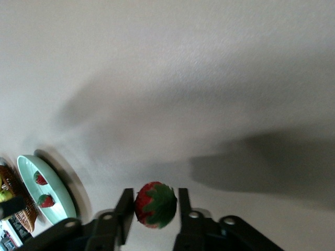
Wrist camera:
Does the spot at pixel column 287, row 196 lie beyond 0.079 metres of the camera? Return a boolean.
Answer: true
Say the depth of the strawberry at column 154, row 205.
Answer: 0.136 metres
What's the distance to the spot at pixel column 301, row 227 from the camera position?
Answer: 0.139 metres
